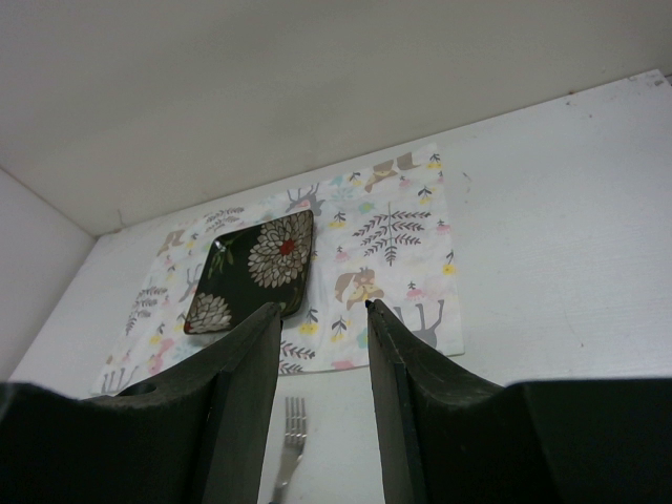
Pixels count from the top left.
The surface at (376, 155) sits 68.9 cm from the camera.
Along the camera's viewing axis, the surface at (453, 337) is 42.8 cm out.
For the surface at (251, 252) versus the surface at (175, 230), the deeper object is the surface at (175, 230).
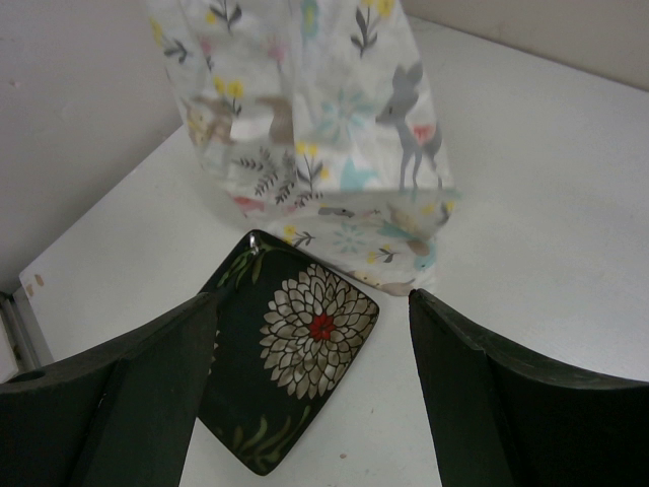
The surface at (553, 99) sits 45.1 cm from the camera.
Along the camera's viewing axis, the surface at (80, 334) is 51.4 cm out.
For the surface at (514, 282) versus the surface at (150, 242), the deeper object is the surface at (150, 242).
